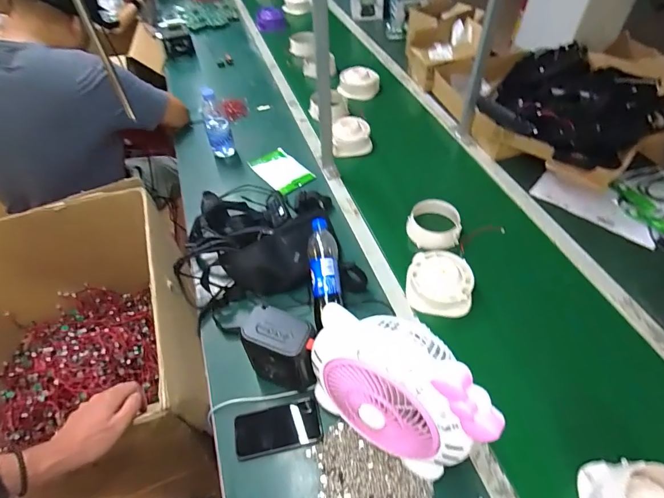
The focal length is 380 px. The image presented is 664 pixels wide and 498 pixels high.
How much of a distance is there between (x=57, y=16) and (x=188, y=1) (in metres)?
0.96

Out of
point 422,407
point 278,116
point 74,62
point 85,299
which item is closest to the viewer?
point 422,407

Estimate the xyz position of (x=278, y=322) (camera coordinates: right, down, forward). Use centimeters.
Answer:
(-8.8, 12.2, 63.1)

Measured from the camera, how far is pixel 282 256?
0.82 metres

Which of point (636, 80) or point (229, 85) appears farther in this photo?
point (229, 85)

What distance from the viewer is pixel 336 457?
63.0 centimetres

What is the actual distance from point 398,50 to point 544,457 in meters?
1.53

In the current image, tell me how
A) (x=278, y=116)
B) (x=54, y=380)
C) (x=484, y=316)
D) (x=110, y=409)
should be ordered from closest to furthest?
(x=110, y=409) < (x=54, y=380) < (x=484, y=316) < (x=278, y=116)

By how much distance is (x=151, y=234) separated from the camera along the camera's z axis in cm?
77.7

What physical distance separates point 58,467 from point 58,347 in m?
0.45

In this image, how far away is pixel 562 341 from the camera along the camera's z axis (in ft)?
3.38

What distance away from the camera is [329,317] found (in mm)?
557

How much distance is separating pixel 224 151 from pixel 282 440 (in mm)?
807

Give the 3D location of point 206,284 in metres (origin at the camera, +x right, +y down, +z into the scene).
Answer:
(-0.275, 0.078, 0.834)

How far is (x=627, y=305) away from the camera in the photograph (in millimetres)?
795

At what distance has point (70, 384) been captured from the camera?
786mm

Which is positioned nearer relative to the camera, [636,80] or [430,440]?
[430,440]

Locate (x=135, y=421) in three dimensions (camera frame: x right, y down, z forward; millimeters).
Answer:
(-281, 248, 545)

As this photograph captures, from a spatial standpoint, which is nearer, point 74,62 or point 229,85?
point 74,62

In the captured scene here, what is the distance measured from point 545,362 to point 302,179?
0.84m

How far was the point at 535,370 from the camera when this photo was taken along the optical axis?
41.82 inches

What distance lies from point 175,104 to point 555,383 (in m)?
1.40

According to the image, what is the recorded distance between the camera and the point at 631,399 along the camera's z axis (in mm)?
921
